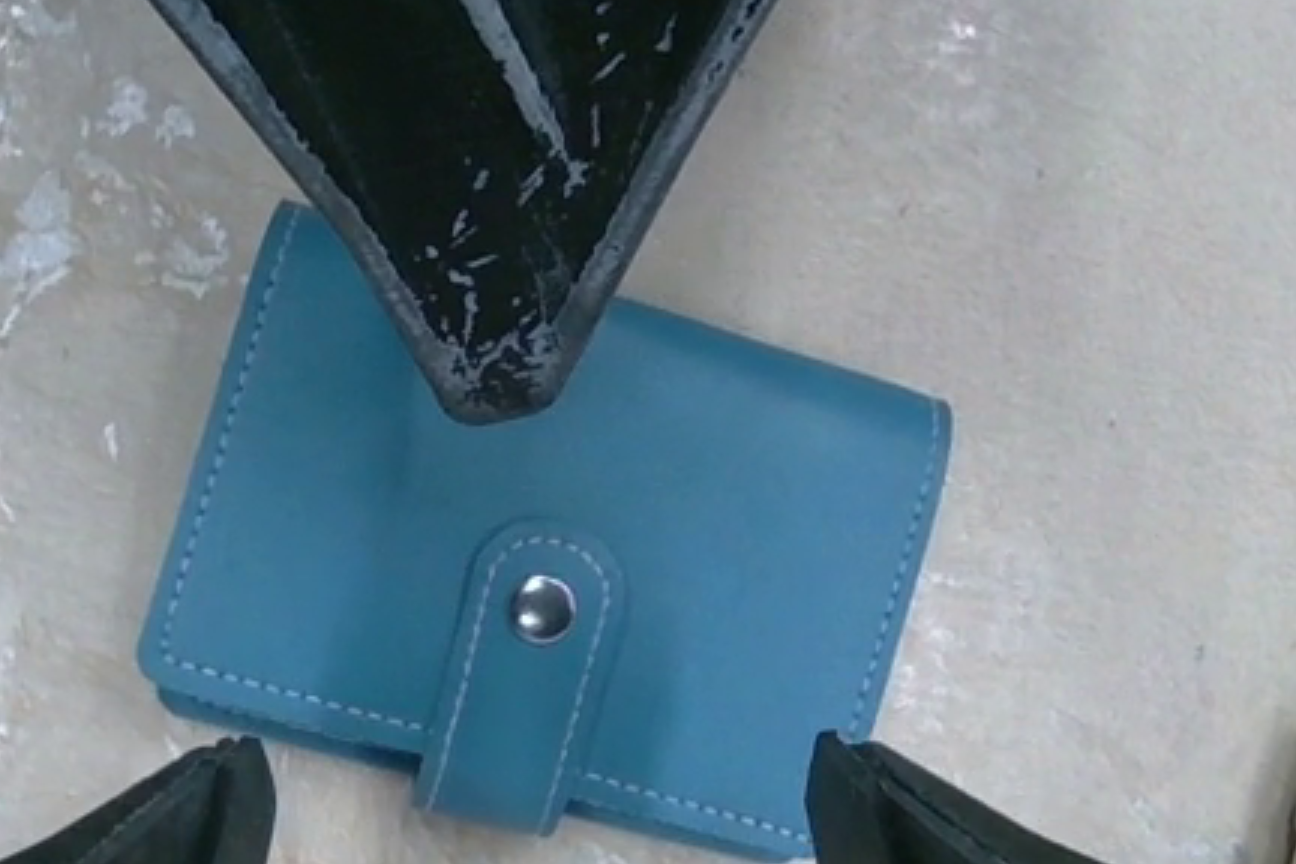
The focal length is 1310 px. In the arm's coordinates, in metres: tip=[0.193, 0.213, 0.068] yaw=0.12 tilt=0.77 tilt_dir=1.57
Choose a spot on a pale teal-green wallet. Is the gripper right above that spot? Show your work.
Pale teal-green wallet: at (556, 610)
Going straight down, the gripper lands at: (505, 740)
Offset right in the image ~ 0.007 m
Offset up in the image ~ 0.018 m
Image right, in the arm's axes = (cos(yaw), sin(yaw)) = (cos(0.12), sin(0.12)) = (0.993, 0.120)
Image up, in the arm's axes = (-sin(yaw), cos(yaw)) = (-0.120, 0.993)
Move = offset right * image right + offset up * image up = 0.007 * (0.993, 0.120) + 0.018 * (-0.120, 0.993) = (0.005, 0.019) m
Goal = tip + move = (0.193, 0.213) + (0.005, 0.019) = (0.198, 0.232) m
Distance to move = sqrt(0.005**2 + 0.019**2) = 0.01965 m
Lined up (within 0.02 m)? 0.01965 < 0.02, so yes
